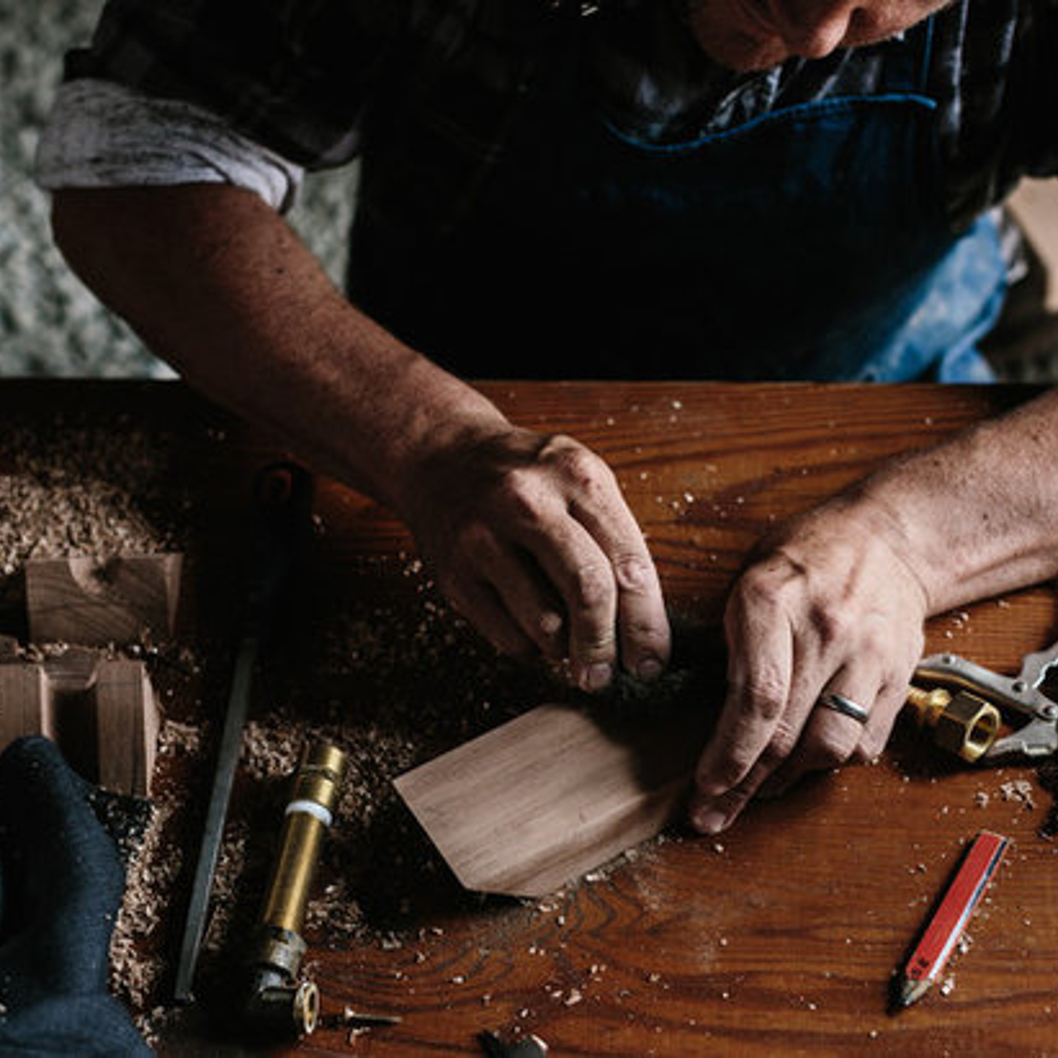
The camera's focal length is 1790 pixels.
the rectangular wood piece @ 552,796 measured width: 0.078 meters
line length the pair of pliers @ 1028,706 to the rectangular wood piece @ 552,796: 0.229 meters
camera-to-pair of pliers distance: 0.846 meters
